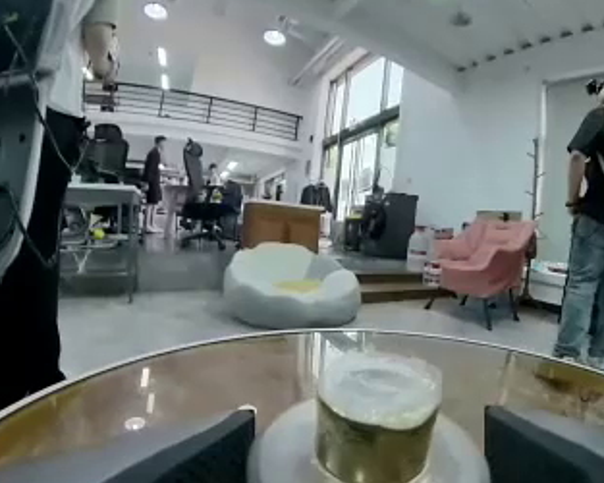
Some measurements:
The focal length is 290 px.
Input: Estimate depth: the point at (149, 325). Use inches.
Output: approx. 66in
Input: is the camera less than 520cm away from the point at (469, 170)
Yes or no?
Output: yes
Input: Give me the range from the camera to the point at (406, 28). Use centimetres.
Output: approx. 282cm
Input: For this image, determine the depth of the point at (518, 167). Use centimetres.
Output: approx. 270cm
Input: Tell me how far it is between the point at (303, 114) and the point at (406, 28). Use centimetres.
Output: approx. 402cm
